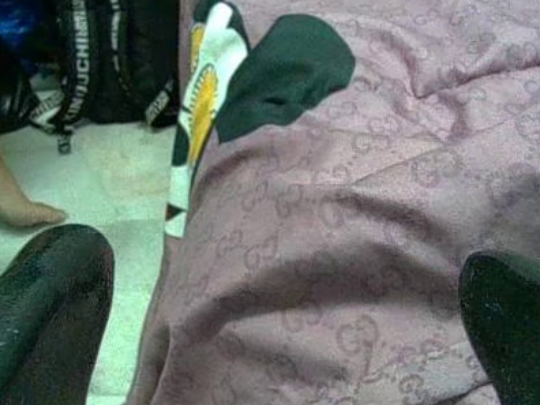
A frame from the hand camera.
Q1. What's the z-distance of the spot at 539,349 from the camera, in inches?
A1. Depth: 3.1 in.

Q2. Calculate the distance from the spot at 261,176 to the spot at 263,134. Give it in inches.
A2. It's about 1.5 in.

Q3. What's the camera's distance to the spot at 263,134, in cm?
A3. Around 29.3 cm.

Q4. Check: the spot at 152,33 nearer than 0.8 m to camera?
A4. No

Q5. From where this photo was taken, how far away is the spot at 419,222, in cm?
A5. That's 19.1 cm.

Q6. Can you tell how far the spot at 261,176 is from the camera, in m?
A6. That's 0.263 m.

